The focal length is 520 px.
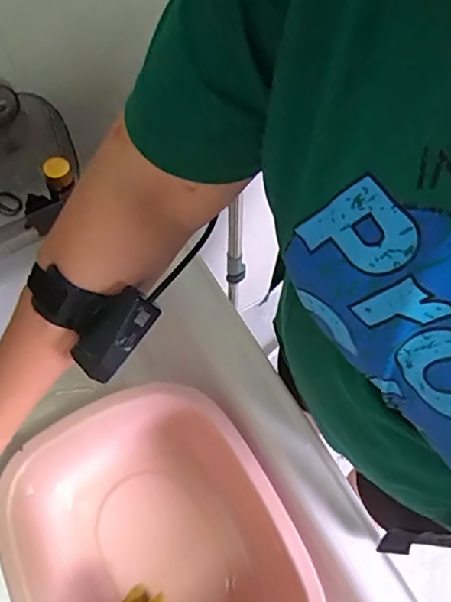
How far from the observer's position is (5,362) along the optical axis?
0.397 m

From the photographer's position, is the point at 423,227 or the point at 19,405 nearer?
the point at 423,227

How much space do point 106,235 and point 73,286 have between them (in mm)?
46

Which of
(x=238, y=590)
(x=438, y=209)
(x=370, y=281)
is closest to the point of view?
(x=438, y=209)

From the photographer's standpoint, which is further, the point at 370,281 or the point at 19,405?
the point at 19,405

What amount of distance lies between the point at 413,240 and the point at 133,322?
21.1 centimetres

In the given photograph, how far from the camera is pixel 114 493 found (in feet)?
2.182

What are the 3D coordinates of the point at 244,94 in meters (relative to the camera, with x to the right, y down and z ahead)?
(0.009, -0.108, 0.280)

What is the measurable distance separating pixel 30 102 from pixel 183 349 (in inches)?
13.34

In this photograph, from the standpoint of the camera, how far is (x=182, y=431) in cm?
67.9

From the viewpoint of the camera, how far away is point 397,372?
0.834 feet

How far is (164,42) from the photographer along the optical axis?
0.304m

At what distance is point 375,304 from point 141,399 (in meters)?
0.421

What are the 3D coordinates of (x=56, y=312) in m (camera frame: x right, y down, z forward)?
(-0.129, 0.010, 0.382)

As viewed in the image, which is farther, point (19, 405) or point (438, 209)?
point (19, 405)

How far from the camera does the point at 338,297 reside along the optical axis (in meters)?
0.269

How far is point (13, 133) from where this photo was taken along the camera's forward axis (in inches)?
23.76

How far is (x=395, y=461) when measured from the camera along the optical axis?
358 millimetres

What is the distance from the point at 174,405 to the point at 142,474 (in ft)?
0.415

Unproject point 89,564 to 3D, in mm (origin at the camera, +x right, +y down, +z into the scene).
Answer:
(-177, 338, 633)

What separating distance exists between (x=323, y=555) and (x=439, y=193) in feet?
1.582

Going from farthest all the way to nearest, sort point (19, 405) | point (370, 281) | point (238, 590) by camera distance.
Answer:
point (238, 590) > point (19, 405) > point (370, 281)

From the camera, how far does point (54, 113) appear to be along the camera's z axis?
0.568 metres
